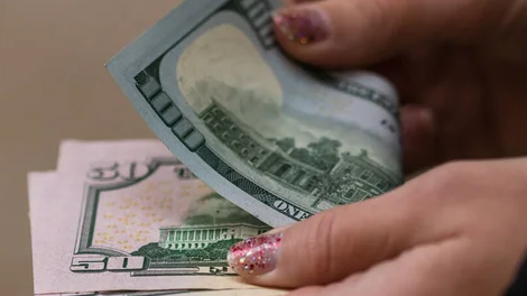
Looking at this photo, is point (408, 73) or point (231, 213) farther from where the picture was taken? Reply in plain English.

Probably point (408, 73).

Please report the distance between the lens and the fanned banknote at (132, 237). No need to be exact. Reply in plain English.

About 13 inches from the camera.

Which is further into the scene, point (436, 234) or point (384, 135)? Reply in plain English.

Point (384, 135) is more distant.

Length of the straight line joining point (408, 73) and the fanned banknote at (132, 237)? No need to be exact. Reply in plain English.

Roughly 7 inches in a straight line.

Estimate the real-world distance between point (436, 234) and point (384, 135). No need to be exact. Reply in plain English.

Roughly 4 inches.

